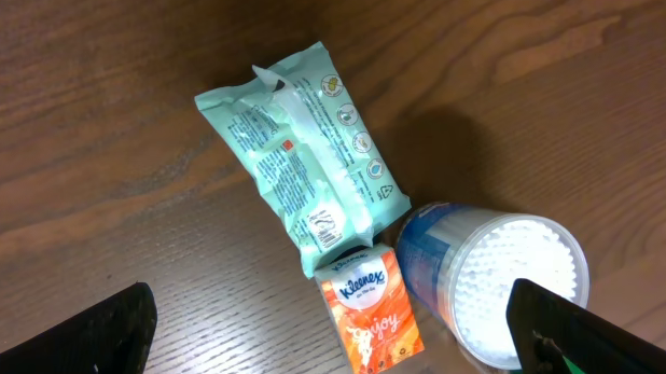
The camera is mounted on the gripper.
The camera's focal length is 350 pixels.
the depth at pixel <571, 165>, in cm? Leave out the unit. Answer: 27.7
the depth at the round swab tub @ <501, 279>, in cm? Leave out the unit. Answer: 18.1
the depth at the mint soft pack @ <302, 154>, in cm? Leave out the unit. Answer: 20.8
the depth at pixel <428, 73>, in cm? Leave out the unit. Answer: 24.5
the depth at pixel <51, 148>, in cm? Leave out the unit. Answer: 19.9
the depth at the orange Kleenex pack @ <372, 309>, in cm? Leave out the unit. Answer: 21.7
Range to pixel <638, 98>, in cm? Leave out the unit. Answer: 28.6
